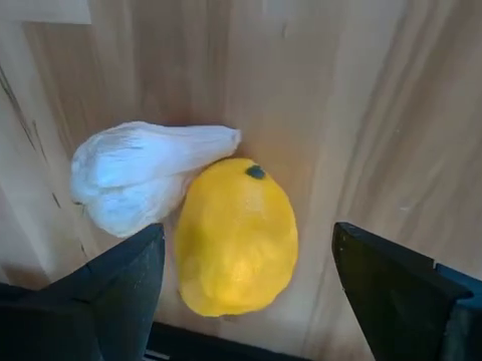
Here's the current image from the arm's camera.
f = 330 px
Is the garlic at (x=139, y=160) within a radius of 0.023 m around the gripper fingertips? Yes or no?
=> no
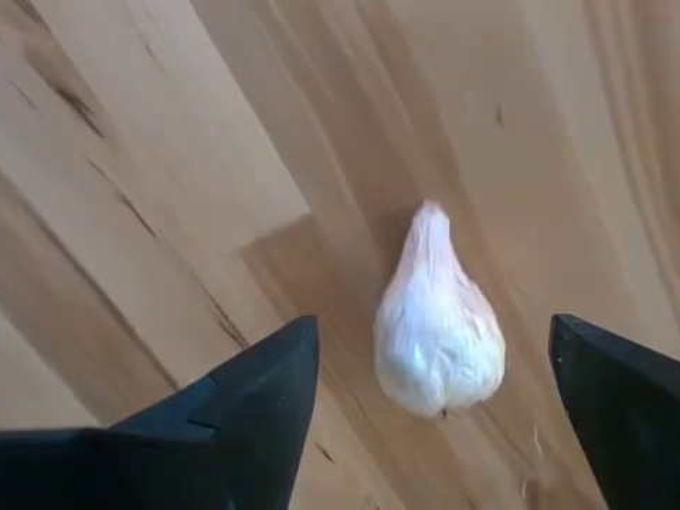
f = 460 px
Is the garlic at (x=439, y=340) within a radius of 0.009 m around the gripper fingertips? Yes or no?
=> no
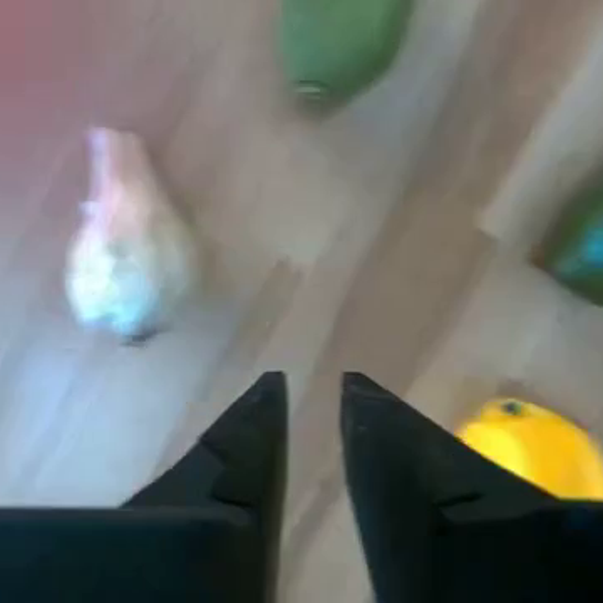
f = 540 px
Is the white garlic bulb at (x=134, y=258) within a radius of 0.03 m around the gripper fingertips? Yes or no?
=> no
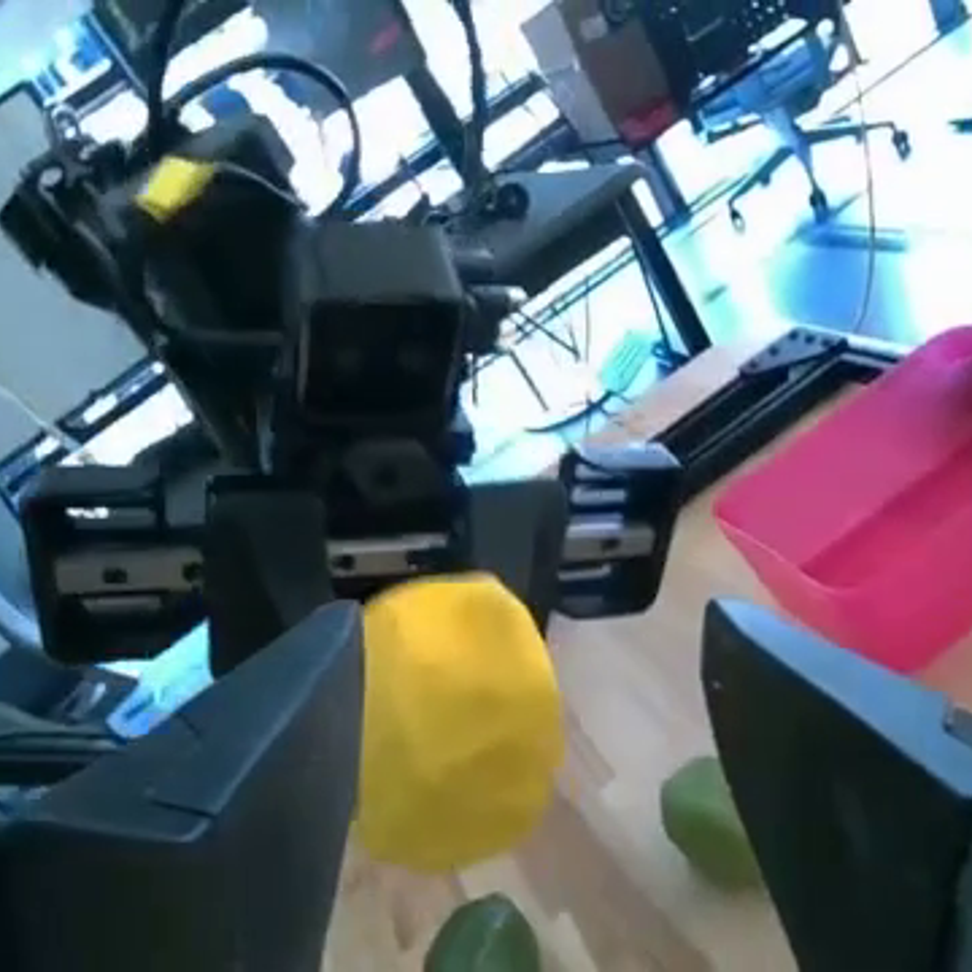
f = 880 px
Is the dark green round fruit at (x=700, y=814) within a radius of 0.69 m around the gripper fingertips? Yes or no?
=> yes
